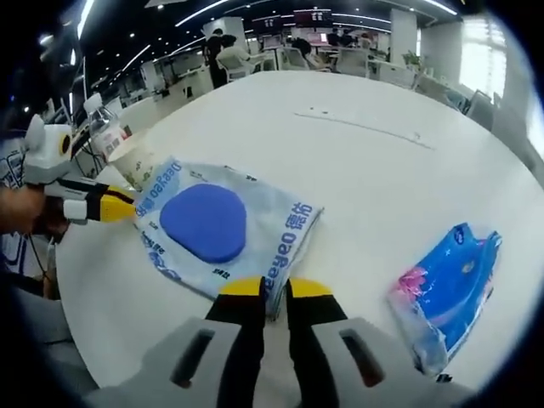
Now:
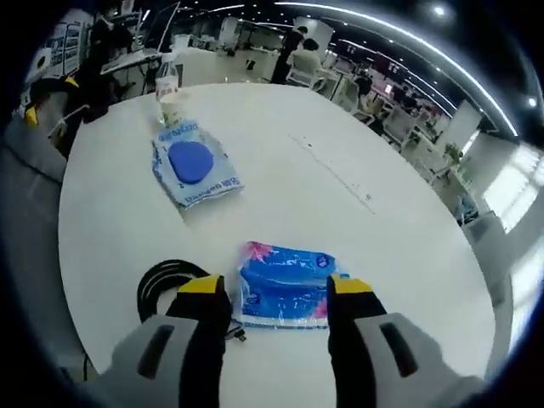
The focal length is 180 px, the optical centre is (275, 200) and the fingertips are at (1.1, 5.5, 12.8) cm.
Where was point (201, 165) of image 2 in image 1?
[229, 216]
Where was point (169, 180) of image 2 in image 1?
[194, 274]
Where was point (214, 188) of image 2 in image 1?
[285, 246]
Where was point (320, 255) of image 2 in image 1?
[455, 230]
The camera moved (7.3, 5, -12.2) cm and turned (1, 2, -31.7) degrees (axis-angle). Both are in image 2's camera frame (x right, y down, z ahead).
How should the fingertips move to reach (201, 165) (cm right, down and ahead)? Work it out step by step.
Same point in image 1: (229, 216)
Lens distortion: too large to triangulate
Estimated depth: about 28.2 cm
Right of the camera: about -12.4 cm
Down from the camera: about -5.9 cm
From the fingertips = (right, down, depth) - fingertips = (-12.4, -5.9, 28.2) - (1.1, 5.5, 12.8) = (-13.5, -11.4, 15.4) cm
Between the fingers? no
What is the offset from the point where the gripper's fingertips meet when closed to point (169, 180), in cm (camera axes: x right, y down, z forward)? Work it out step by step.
Same point in image 1: (194, 274)
Lens distortion: too large to triangulate
Estimated depth: about 24.7 cm
Right of the camera: about -16.6 cm
Down from the camera: about -3.1 cm
From the fingertips = (right, down, depth) - fingertips = (-16.6, -3.1, 24.7) - (1.1, 5.5, 12.8) = (-17.7, -8.6, 11.9) cm
Between the fingers? no
